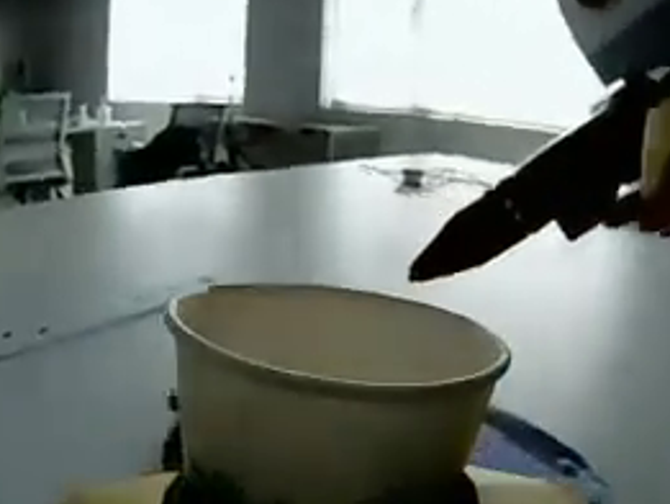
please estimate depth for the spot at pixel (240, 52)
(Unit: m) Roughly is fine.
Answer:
approximately 3.3 metres
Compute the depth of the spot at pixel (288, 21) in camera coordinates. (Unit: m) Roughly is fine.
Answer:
approximately 3.0 metres
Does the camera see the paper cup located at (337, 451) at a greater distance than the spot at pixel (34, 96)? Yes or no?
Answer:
no
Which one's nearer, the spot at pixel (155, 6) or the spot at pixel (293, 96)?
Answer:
the spot at pixel (293, 96)
